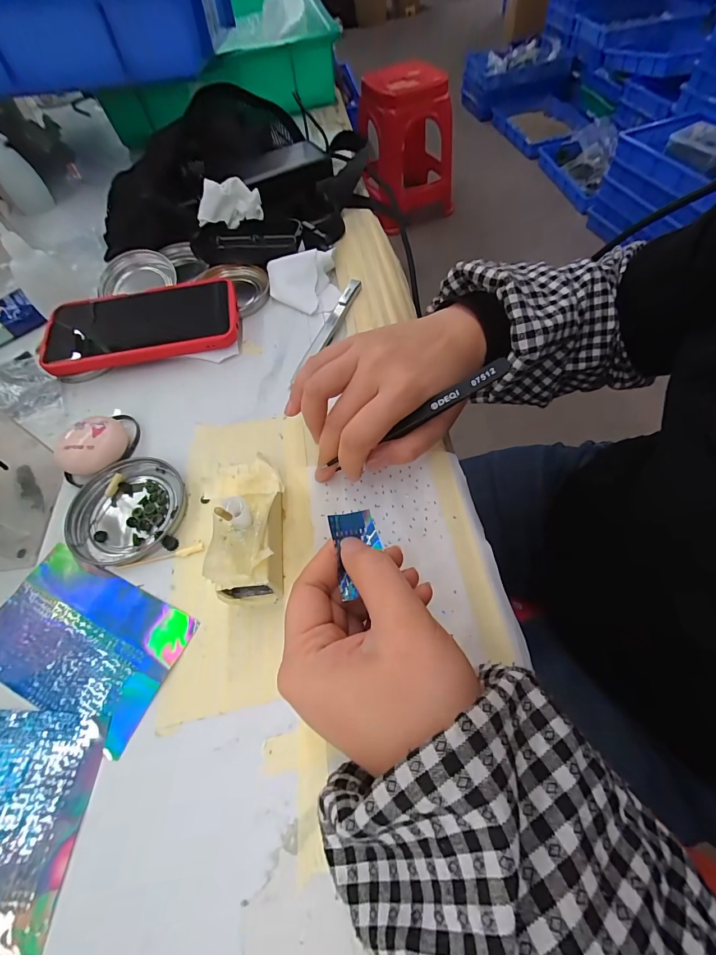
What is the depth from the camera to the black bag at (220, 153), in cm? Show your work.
Edges: (115, 176), (363, 174)
Actual span parallel to the image plane ~ 27.8 cm
Apparent span = sqrt((363 - 115)**2 + (176 - 174)**2) = 248 px
Focal length ~ 380 px
Depth = focal length * actual span / apparent span = 380 * 27.8 / 248 = 42.6 cm
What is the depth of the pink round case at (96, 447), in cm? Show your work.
Edges: (57, 463), (124, 426)
Actual span parallel to the image plane ~ 5.6 cm
Apparent span = sqrt((124 - 57)**2 + (463 - 426)**2) = 77 px
Depth = focal length * actual span / apparent span = 380 * 5.6 / 77 = 27.6 cm
